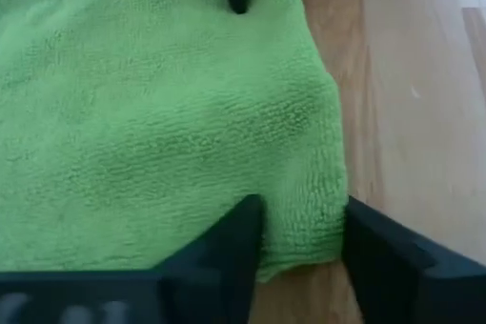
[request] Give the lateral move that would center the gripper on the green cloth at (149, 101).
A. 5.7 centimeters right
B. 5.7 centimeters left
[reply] B. 5.7 centimeters left
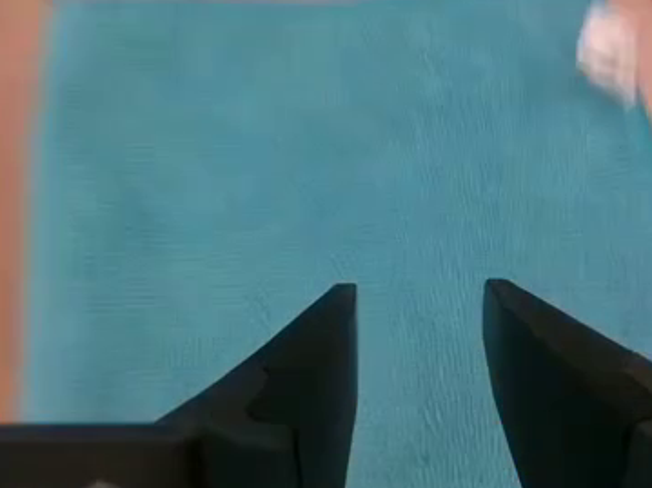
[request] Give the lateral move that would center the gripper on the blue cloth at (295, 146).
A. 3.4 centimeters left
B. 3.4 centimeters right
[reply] A. 3.4 centimeters left
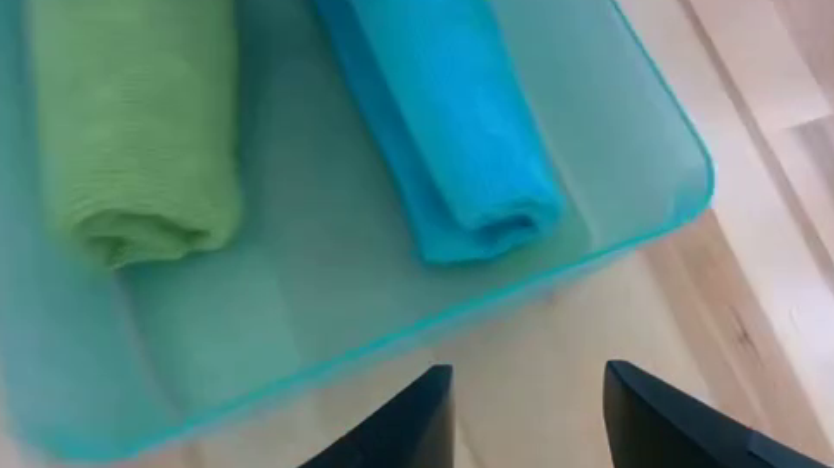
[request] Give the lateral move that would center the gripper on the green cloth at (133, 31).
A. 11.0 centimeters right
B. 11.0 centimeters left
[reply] B. 11.0 centimeters left
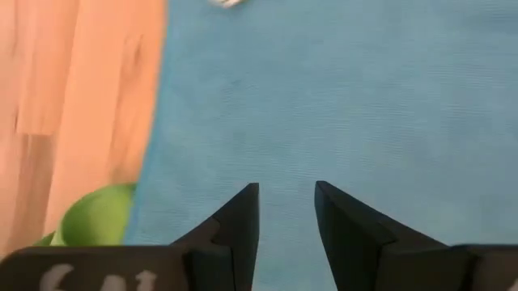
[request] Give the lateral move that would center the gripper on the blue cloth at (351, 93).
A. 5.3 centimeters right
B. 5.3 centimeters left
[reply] A. 5.3 centimeters right
